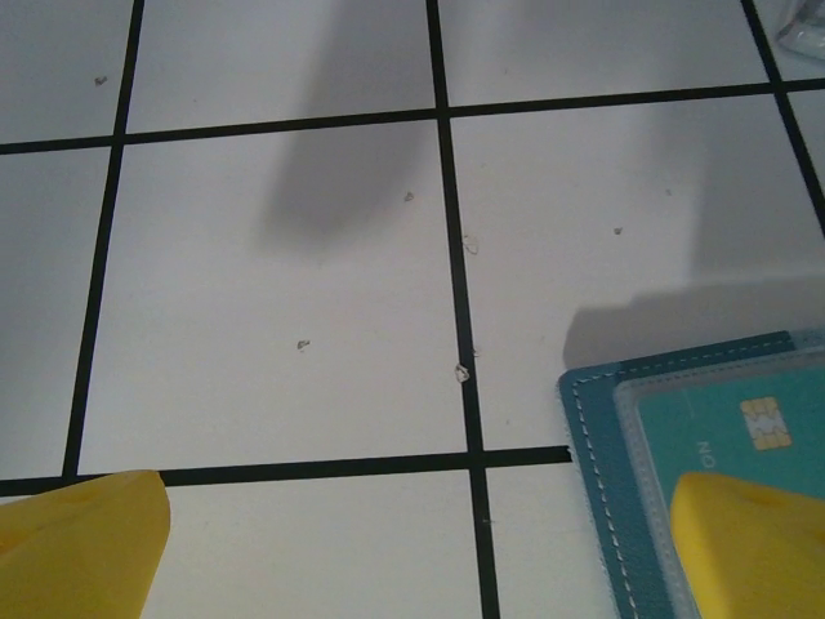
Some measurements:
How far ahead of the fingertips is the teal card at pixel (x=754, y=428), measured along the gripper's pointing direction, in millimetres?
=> 21 mm or so.
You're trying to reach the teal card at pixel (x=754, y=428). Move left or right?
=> Easy: right.
